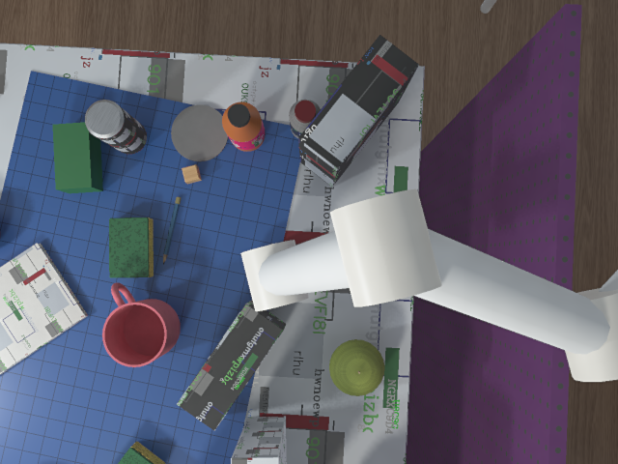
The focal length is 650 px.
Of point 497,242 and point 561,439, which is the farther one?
point 497,242

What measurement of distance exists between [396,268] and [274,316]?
53.2 centimetres

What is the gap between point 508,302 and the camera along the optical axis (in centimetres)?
54.5

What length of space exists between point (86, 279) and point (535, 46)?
29.03 inches

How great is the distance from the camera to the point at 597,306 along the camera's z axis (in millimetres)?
610

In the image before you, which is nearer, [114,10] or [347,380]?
[347,380]

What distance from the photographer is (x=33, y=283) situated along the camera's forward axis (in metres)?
0.989

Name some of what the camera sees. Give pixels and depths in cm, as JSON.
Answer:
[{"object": "pencil", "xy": [171, 228], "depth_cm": 99.8}, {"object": "cube", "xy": [191, 174], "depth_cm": 98.7}]

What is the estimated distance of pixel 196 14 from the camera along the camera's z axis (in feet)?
6.032

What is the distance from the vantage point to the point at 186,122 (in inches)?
39.76

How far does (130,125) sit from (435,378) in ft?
2.872

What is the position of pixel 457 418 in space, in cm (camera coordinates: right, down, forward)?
(27.7, 34.7, 121.5)

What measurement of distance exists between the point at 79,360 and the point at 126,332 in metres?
0.085

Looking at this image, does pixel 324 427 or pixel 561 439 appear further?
pixel 324 427

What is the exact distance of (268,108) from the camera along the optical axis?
1.017 meters

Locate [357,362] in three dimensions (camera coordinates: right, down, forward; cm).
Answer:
(6.9, 18.4, 92.4)

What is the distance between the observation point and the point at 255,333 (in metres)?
0.901

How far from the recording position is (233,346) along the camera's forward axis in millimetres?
900
